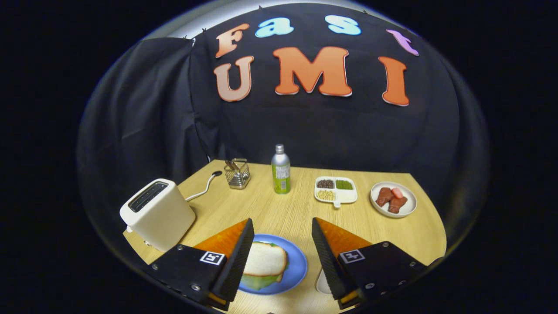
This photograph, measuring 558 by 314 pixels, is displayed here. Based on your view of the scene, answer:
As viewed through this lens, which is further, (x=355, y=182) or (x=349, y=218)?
(x=355, y=182)

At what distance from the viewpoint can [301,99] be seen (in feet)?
2.097

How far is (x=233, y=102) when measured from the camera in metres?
0.774

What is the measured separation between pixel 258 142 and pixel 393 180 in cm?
79.8

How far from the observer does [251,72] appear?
63.7cm

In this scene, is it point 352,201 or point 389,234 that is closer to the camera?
point 389,234

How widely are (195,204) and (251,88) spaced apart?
0.723 m

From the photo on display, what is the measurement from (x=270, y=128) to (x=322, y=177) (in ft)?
1.392

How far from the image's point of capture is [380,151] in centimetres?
62.5

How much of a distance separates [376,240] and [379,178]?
0.395 meters

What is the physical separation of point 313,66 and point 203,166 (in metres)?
1.130

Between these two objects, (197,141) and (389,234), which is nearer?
(389,234)

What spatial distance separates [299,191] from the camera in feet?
1.799

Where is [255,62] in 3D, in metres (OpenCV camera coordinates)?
(-0.155, -0.640, 0.597)

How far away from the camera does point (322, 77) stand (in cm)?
54.5

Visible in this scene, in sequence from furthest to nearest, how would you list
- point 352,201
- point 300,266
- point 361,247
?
point 352,201 → point 300,266 → point 361,247

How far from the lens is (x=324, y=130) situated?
68.6 cm

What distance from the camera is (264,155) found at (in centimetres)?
89.7

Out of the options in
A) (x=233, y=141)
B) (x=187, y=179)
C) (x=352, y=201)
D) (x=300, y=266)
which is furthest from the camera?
(x=233, y=141)

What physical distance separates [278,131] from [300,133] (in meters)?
0.127

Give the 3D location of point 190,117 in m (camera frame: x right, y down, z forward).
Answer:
(-0.727, -0.404, 0.906)

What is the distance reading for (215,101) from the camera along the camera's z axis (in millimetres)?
824

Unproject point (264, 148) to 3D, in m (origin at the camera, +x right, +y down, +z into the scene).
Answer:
(-0.112, -0.103, 0.868)
